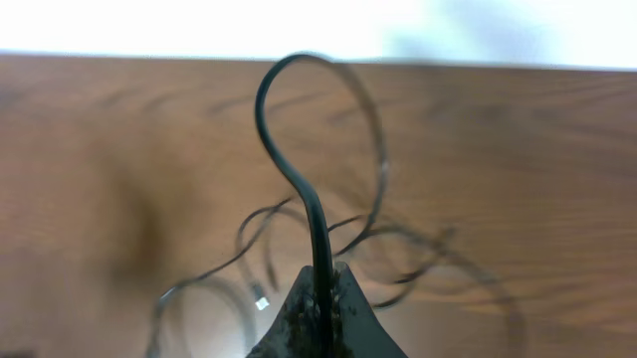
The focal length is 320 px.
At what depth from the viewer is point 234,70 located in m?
0.557

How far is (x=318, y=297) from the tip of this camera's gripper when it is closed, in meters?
0.018

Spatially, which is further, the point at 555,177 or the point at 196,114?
the point at 196,114

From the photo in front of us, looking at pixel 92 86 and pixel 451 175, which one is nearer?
pixel 451 175

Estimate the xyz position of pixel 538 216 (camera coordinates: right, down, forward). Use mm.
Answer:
(302, 52, 433)

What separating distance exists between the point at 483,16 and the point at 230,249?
462mm

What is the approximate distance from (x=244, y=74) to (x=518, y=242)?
0.488m

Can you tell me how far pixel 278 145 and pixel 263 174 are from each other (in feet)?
0.169

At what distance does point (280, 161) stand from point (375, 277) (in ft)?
0.719

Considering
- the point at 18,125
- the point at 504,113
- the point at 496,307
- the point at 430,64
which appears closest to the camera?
the point at 496,307

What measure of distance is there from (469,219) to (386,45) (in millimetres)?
278

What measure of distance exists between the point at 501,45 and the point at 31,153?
2.557 feet

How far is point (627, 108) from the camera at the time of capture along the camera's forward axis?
18.09 inches

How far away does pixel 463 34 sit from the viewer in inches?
17.32

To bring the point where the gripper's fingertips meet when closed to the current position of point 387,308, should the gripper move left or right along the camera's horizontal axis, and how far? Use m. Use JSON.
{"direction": "right", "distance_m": 0.095}

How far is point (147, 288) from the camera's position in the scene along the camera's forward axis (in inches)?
18.36

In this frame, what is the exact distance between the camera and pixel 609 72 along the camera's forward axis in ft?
1.568

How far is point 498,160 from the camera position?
0.461 m

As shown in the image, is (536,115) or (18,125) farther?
(18,125)

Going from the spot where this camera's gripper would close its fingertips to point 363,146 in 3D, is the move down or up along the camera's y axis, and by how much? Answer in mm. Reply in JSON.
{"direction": "up", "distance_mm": 82}

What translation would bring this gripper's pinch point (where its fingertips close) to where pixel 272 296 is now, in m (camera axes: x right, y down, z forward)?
(-0.060, 0.129, 0.349)

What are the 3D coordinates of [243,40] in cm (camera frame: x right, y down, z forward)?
(-11.4, -21.6, 50.6)

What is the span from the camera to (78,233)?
0.504 meters

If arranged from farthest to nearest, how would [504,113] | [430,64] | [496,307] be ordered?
1. [430,64]
2. [504,113]
3. [496,307]

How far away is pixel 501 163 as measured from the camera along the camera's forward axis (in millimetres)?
459

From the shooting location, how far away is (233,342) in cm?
43.3

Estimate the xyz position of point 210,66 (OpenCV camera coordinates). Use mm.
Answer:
(-184, -196, 565)
